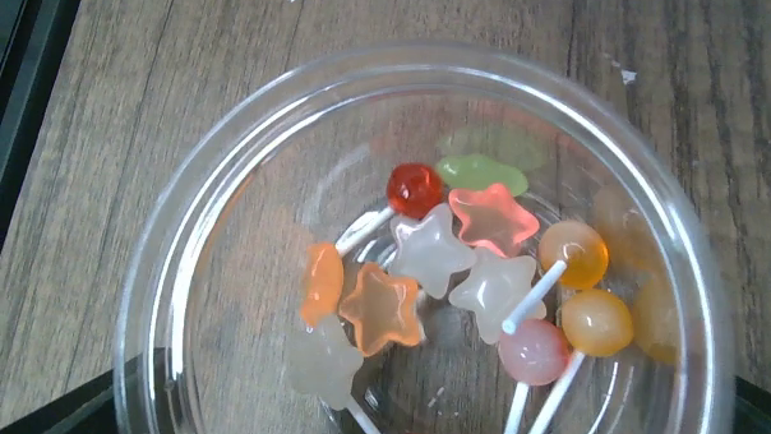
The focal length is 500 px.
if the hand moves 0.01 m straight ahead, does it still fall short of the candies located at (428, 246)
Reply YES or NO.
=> YES
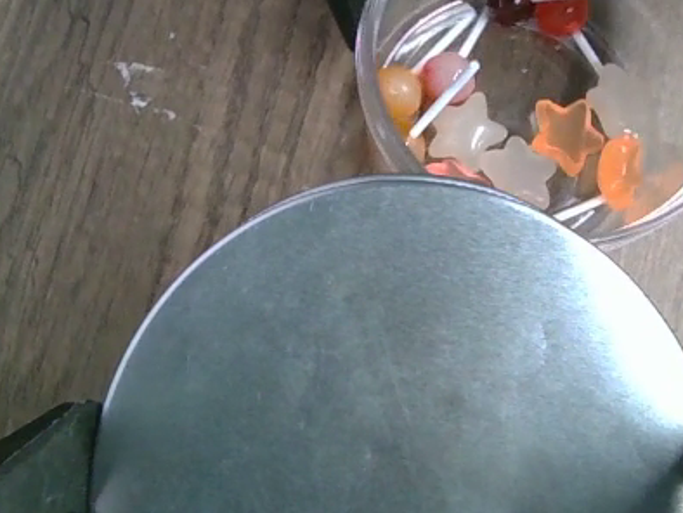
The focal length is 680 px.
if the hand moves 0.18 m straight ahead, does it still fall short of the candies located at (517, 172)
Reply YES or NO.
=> NO
